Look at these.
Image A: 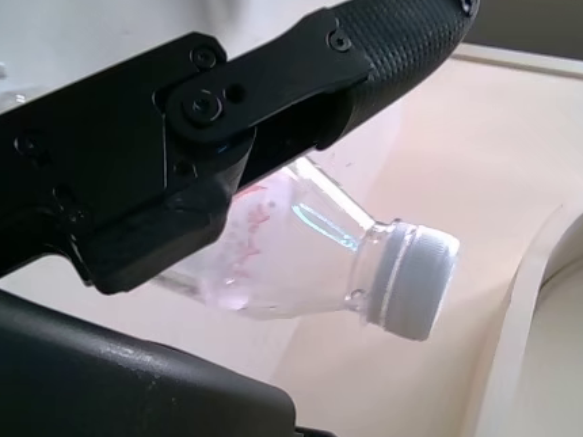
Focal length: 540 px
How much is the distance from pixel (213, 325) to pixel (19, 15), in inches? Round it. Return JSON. {"estimate_in": 11}
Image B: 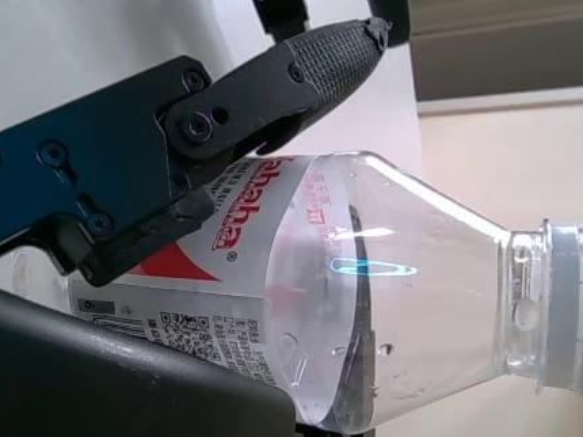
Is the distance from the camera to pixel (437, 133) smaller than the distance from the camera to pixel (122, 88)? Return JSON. {"estimate": false}
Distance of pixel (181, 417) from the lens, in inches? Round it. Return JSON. {"estimate_in": 3}
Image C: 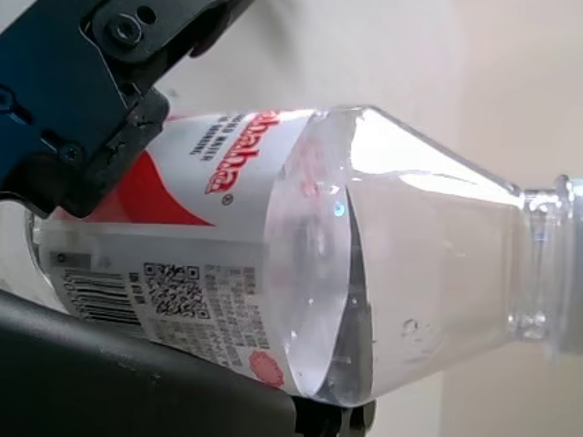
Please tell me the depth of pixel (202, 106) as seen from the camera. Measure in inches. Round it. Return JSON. {"estimate_in": 10}
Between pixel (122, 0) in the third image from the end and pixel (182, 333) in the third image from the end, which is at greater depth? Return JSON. {"estimate": "pixel (182, 333) in the third image from the end"}
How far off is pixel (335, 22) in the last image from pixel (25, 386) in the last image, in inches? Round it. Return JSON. {"estimate_in": 17}
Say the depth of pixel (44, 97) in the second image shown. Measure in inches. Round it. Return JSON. {"estimate_in": 7}
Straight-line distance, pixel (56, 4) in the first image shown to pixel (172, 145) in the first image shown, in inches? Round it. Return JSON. {"estimate_in": 6}
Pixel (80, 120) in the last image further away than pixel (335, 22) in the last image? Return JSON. {"estimate": false}
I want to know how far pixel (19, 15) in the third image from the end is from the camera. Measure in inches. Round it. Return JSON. {"estimate_in": 8}
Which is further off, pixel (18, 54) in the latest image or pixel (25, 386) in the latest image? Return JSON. {"estimate": "pixel (18, 54) in the latest image"}
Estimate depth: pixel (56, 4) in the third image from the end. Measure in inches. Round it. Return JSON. {"estimate_in": 8}
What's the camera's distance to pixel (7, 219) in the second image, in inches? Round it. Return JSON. {"estimate_in": 3}
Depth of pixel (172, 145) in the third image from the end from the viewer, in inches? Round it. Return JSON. {"estimate_in": 3}
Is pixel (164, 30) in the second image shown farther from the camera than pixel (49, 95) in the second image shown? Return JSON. {"estimate": true}
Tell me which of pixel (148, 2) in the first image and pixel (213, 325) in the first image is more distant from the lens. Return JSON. {"estimate": "pixel (213, 325) in the first image"}
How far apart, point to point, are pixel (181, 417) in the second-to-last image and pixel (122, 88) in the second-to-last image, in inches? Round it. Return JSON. {"estimate_in": 2}
